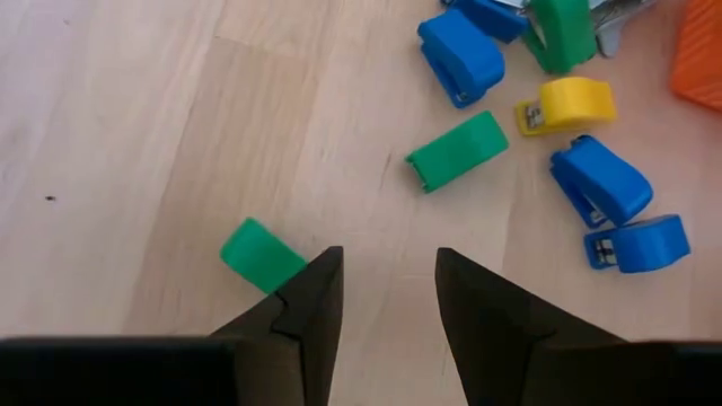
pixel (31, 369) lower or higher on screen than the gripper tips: lower
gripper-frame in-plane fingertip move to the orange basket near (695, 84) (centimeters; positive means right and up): 14, 5
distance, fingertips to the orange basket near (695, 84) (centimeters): 17
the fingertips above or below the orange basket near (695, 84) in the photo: below
